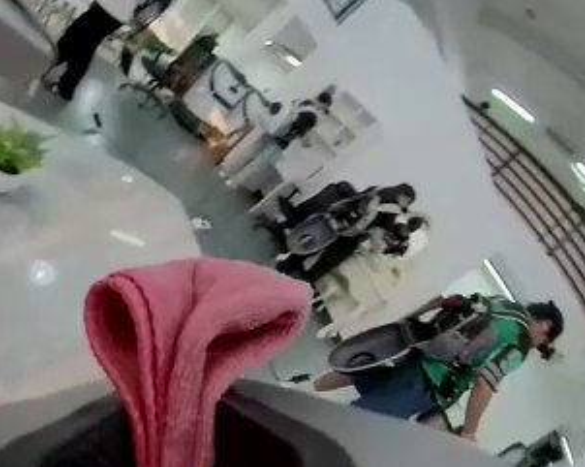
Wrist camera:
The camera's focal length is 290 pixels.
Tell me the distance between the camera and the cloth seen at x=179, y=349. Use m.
The depth is 0.075m.
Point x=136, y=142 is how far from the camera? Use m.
Approximately 2.330m.
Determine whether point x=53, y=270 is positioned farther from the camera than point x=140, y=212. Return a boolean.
False
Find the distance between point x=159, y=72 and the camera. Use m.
About 3.031m.
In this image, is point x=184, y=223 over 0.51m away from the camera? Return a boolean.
True
